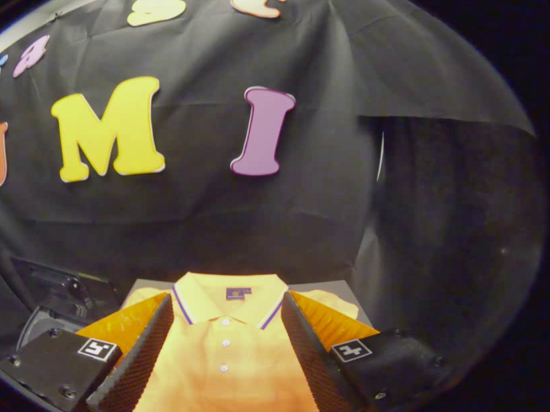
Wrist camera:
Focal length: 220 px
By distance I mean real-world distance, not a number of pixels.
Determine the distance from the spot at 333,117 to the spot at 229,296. Best guess: 58.5 cm.
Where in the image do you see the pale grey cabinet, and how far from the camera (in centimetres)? There isn't a pale grey cabinet in this view.
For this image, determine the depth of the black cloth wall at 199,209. Somewhere near 62.5 cm.
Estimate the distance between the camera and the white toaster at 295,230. I can't tell, because I don't see any white toaster.
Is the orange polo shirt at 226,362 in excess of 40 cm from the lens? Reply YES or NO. NO.
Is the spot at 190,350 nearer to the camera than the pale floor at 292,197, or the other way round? I'd need a view that shows the pale floor, and this one doesn't.
